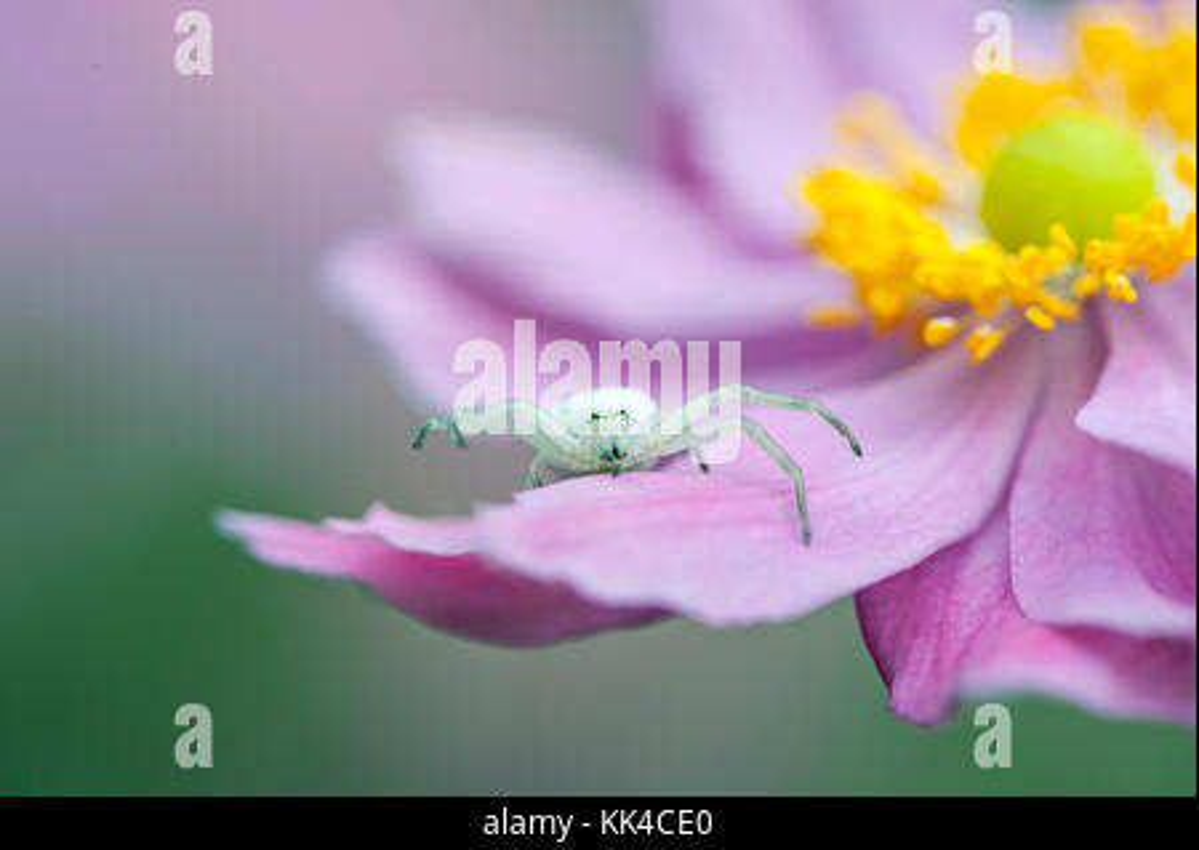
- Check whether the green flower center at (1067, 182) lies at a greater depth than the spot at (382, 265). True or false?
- False.
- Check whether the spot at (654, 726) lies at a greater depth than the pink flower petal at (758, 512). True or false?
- True.
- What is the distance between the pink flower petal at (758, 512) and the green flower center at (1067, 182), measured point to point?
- approx 27 millimeters
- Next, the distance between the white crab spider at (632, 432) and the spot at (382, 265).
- Roughly 46 millimeters in a straight line.
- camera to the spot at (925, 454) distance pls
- Close to 125 millimeters.
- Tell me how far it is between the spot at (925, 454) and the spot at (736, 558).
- Estimated: 18 millimeters.
